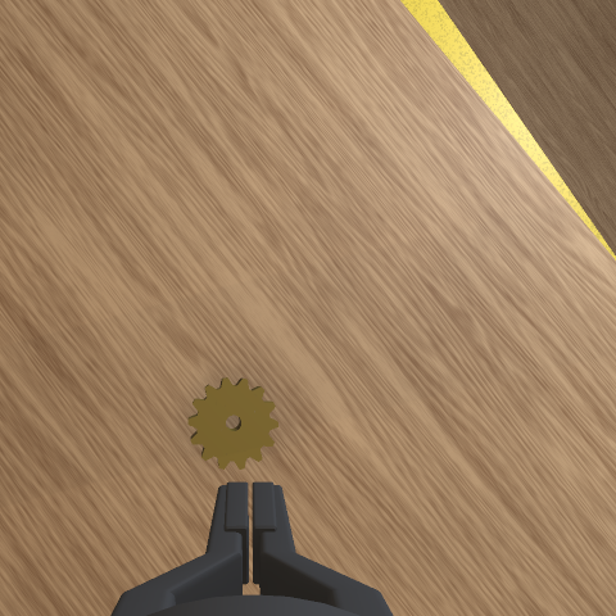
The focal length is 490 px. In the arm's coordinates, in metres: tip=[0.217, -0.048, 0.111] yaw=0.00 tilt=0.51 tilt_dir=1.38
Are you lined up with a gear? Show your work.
Gear: at (243, 433)
Where the gripper would land: (229, 457)
Error right in the picture ≈ 0.006 m
Error up in the picture ≈ 0.011 m
Picture right, in the arm's axes = (cos(yaw), sin(yaw)) = (cos(0.00), sin(0.00)) = (1.000, 0.000)
Picture up, in the arm's axes = (-sin(yaw), cos(yaw)) = (0.000, 1.000)
Move = error right * picture right + error up * picture up = 0.006 * (1.000, 0.000) + 0.011 * (0.000, 1.000) = (0.006, 0.011) m
Goal = tip + move = (0.217, -0.048) + (0.006, 0.011) = (0.223, -0.037) m
Length of the move = sqrt(0.006^2 + 0.011^2) = 0.013 m
Lined up (within 0.02 m)? 0.013 < 0.02, so yes
